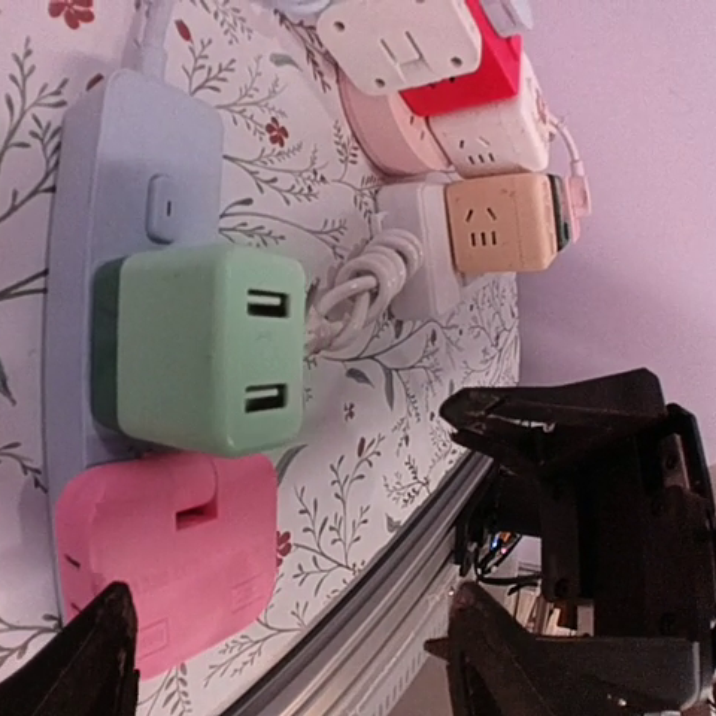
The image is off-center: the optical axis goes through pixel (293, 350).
Q1. How would the fingertips need to move, in m along the camera axes x right, y down, z forward, to reach the white plug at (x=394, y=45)? Give x, y, z.
A1. (0.045, -0.186, 0.099)

Q2. Where in 3D space is the green charger, relative to the camera? Use the camera axes x right, y down, z forward and give the answer in m.
A2. (-0.017, -0.004, 0.092)

